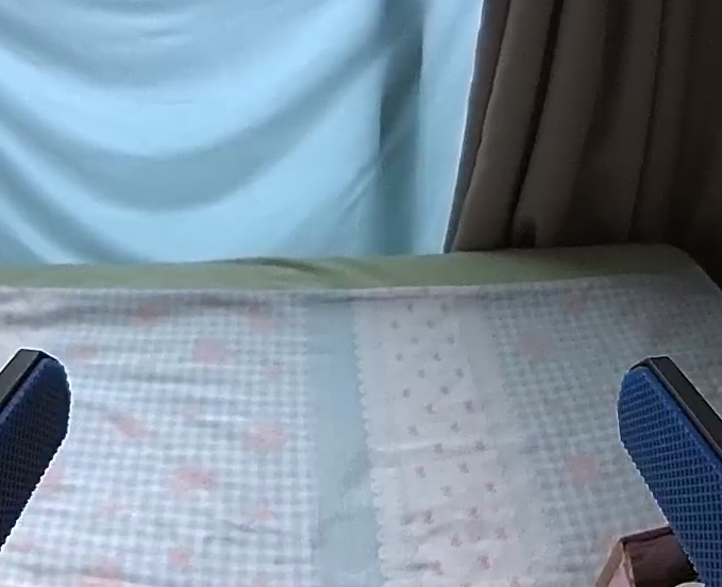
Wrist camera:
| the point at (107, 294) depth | 91.9 centimetres |
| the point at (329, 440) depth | 75.2 centimetres |
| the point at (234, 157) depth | 114.5 centimetres |
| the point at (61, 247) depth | 122.2 centimetres |
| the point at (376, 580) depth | 61.5 centimetres |
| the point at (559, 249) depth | 105.5 centimetres |
